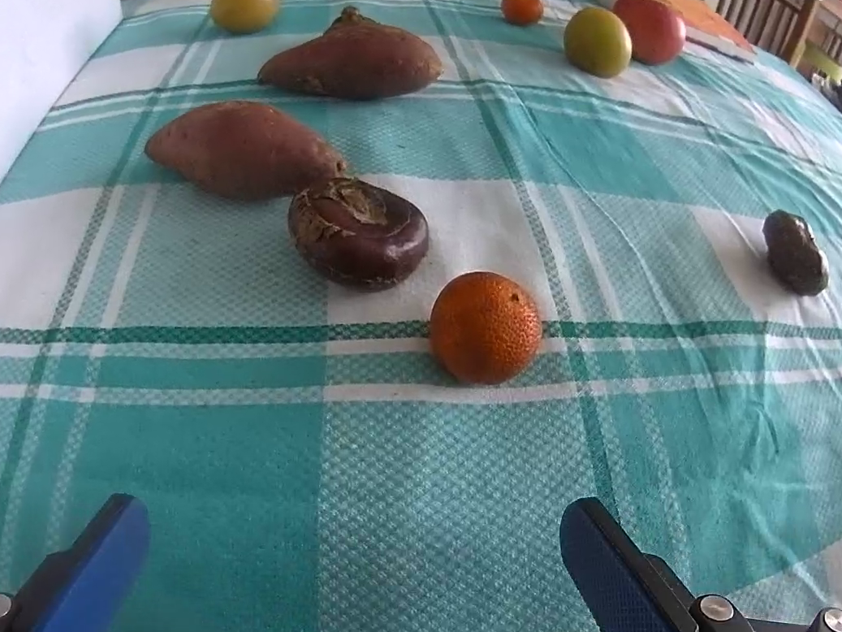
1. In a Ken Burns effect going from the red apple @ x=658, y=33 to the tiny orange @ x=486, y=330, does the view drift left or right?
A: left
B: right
A
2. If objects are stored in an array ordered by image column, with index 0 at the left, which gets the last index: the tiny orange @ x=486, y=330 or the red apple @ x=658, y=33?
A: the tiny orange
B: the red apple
B
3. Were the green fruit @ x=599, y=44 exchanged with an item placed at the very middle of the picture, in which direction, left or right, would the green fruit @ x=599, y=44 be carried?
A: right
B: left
B
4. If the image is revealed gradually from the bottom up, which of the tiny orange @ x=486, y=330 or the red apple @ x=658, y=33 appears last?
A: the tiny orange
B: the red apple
B
